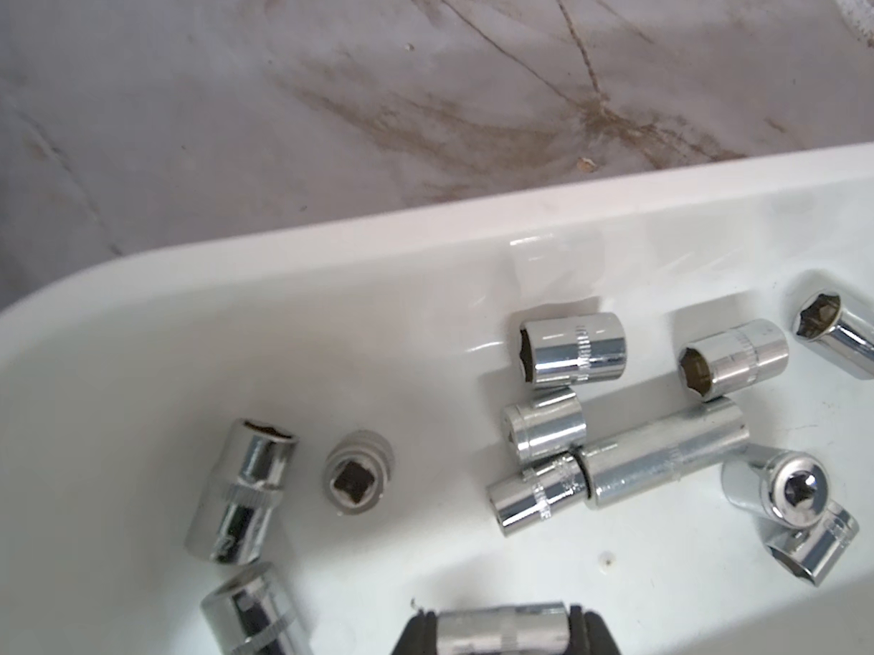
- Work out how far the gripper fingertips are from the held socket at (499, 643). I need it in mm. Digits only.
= 14
